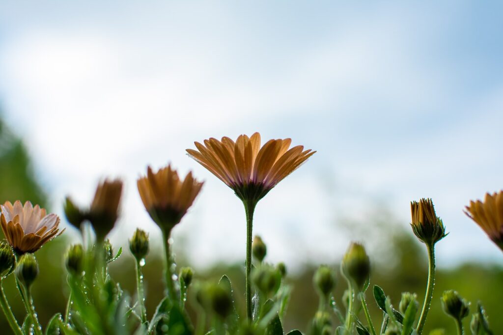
If I'm looking through this camera, how far away is the green flower stem at (248, 264)? Round it.
26 cm
